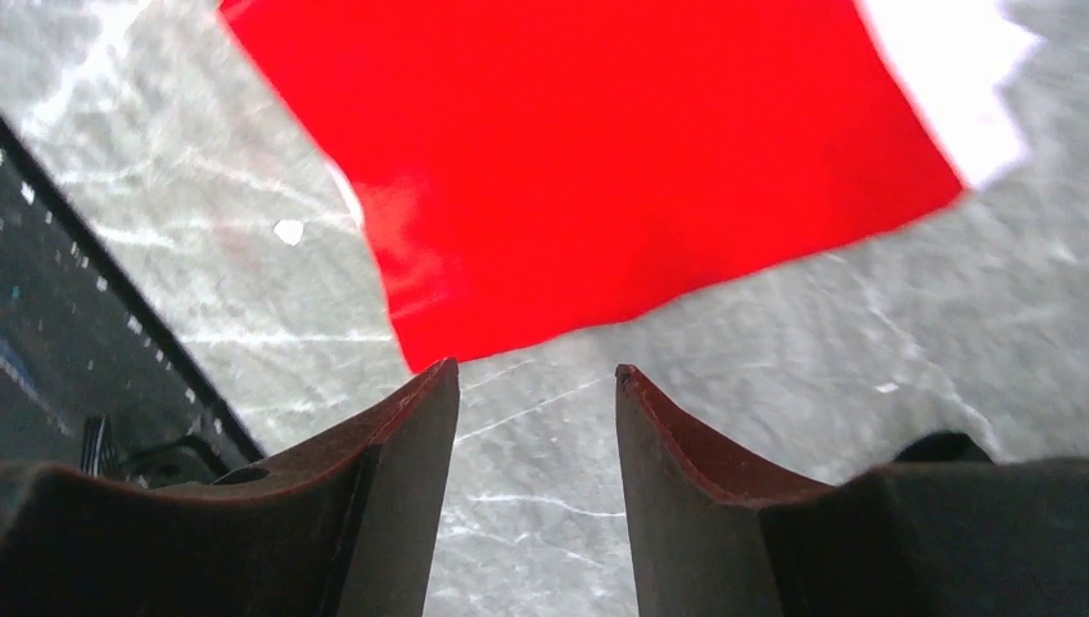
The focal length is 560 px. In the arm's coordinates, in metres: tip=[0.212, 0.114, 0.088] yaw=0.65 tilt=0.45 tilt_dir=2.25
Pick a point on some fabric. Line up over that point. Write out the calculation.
Fabric: pixel (602, 153)
Where the gripper would land: (543, 271)
Gap right in the picture ≈ 0.022 m
Gap up in the picture ≈ 0.046 m
Picture right, in the arm's axes = (cos(yaw), sin(yaw)) = (cos(0.65), sin(0.65)) = (0.796, 0.605)
Picture up, in the arm's axes = (-sin(yaw), cos(yaw)) = (-0.605, 0.796)
Move = gap right · picture right + gap up · picture up = 0.022 · (0.796, 0.605) + 0.046 · (-0.605, 0.796) = (-0.010, 0.050) m
Target = tip + move = (0.212, 0.114) + (-0.010, 0.050) = (0.202, 0.164) m
Length of the move = √((-0.010)² + 0.050²) = 0.051 m
Already lined up (within 0.02 m)? 0.051 ≥ 0.02, so no
